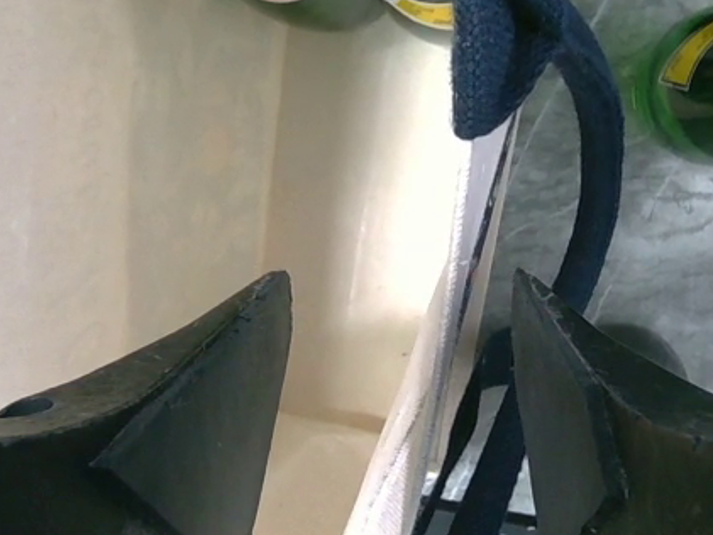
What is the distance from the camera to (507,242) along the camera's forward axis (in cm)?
37.2

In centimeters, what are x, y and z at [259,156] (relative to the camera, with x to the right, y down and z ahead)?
(-5.5, -6.4, 38.6)

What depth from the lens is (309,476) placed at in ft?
1.207

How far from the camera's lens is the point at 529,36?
0.111 metres

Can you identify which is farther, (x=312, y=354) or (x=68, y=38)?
(x=312, y=354)

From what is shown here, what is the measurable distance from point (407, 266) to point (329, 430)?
110 millimetres

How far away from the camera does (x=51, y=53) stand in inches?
9.12

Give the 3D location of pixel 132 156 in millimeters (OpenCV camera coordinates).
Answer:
(-95, -48, 290)

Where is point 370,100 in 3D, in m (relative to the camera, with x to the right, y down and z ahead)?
(0.008, -0.095, 0.372)

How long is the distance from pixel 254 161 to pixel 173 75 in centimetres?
9.2

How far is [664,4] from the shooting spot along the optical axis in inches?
12.46

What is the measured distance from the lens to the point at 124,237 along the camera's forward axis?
300mm

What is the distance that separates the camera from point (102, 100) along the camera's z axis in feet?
0.864

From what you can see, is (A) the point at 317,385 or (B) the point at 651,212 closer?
(B) the point at 651,212

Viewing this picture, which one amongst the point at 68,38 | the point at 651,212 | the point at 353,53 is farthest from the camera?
the point at 353,53

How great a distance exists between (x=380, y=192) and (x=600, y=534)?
318 mm

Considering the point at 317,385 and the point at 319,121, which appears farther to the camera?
the point at 317,385

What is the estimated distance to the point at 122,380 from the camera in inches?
3.60

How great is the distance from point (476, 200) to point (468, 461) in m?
0.318

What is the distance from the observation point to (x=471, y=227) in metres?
0.126

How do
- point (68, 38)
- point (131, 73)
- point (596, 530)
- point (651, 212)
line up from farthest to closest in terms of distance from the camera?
point (651, 212) → point (131, 73) → point (68, 38) → point (596, 530)

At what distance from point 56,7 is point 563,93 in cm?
24.2

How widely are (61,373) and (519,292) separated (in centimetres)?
21.1
